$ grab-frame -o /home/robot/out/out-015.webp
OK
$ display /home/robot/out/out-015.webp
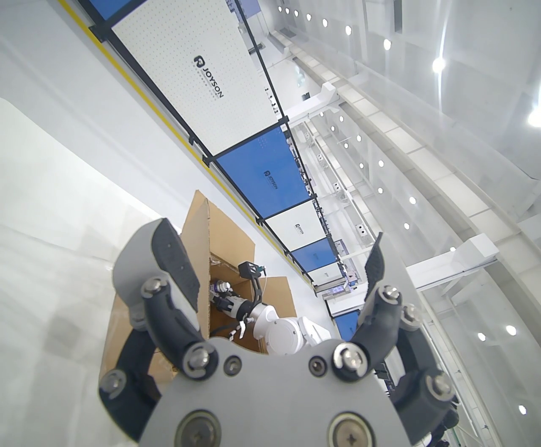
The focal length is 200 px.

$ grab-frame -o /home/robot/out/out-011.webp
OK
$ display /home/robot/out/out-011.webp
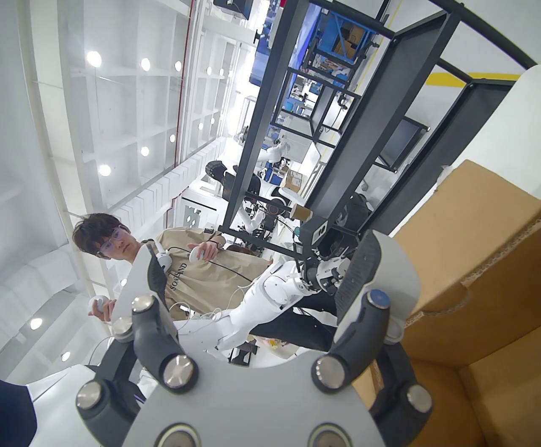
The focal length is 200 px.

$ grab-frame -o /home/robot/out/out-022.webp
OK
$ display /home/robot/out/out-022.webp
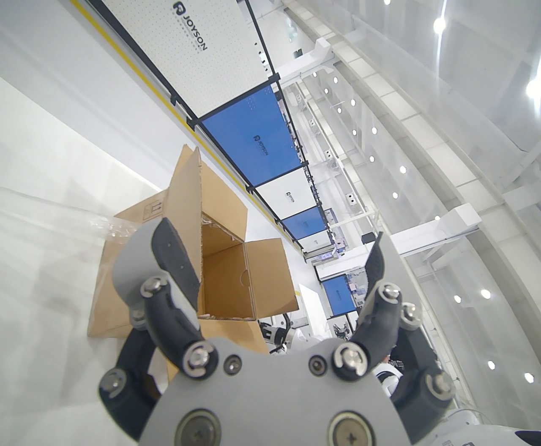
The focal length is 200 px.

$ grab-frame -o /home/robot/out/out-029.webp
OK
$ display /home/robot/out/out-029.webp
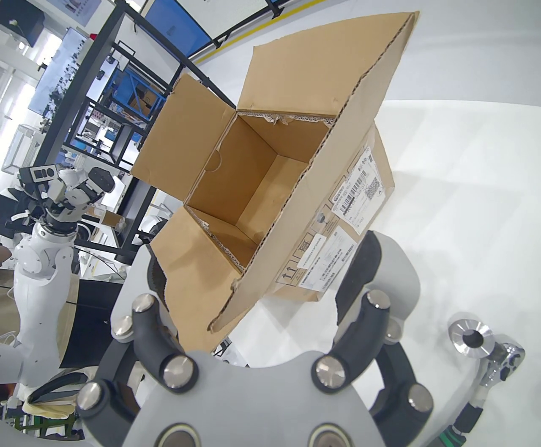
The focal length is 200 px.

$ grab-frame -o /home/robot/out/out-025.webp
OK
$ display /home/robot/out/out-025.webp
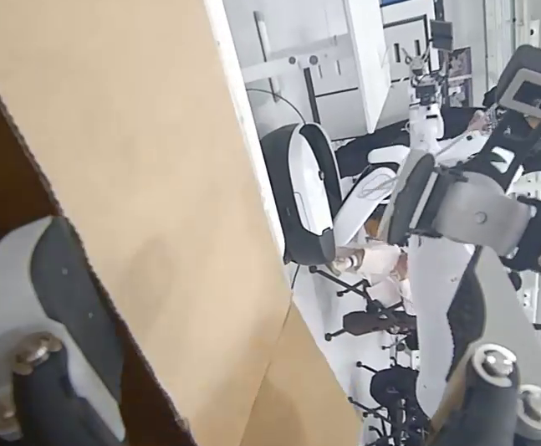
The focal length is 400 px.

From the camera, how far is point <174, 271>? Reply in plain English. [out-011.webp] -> Estimated at 0.87 metres.
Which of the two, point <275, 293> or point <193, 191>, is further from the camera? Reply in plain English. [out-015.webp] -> Point <193, 191> is more distant.
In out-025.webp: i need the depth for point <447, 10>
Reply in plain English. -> Roughly 6.00 metres.
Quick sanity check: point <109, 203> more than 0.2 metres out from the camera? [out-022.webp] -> Yes.
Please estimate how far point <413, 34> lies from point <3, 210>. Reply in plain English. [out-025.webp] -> 2.85 metres or so.
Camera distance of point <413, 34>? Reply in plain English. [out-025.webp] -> Approximately 2.56 metres.
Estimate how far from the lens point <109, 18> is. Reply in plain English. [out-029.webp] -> I'd say 0.54 metres.
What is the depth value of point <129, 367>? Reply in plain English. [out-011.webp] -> It's 0.07 metres away.
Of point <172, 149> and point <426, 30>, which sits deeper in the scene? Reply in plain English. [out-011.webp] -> Point <172, 149> sits farther back.
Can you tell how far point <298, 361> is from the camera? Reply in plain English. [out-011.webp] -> It's 0.06 metres away.
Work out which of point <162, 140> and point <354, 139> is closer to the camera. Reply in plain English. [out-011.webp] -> Pretty sure it's point <354, 139>.
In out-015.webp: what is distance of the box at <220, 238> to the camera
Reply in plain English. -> It's 0.52 metres away.
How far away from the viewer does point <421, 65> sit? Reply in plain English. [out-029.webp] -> Roughly 1.04 metres from the viewpoint.
